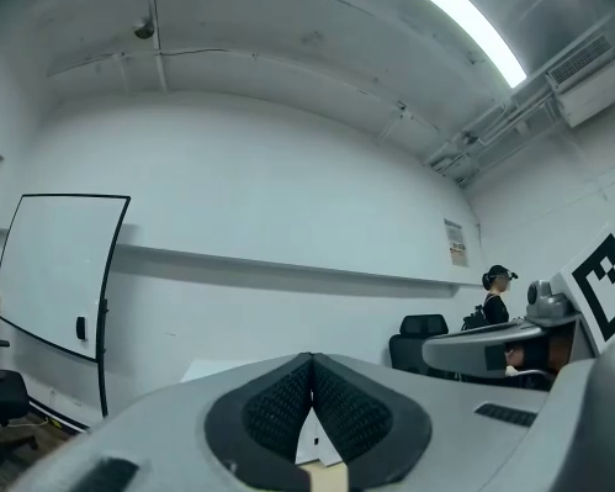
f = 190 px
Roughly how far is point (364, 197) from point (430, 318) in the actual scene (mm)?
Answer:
1075 mm
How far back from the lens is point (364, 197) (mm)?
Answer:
1504 mm
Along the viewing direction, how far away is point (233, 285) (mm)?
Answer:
1113 mm
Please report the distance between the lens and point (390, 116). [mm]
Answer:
1630 mm
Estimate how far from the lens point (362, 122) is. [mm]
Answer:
1752 mm
